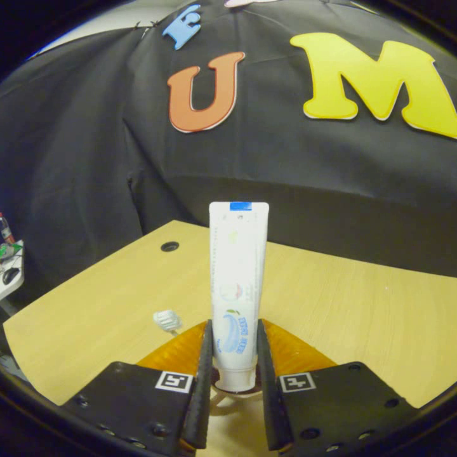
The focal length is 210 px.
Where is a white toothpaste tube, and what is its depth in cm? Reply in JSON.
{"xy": [239, 218], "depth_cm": 10.8}
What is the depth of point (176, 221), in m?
0.742
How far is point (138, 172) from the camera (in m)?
0.752
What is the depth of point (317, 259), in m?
0.476
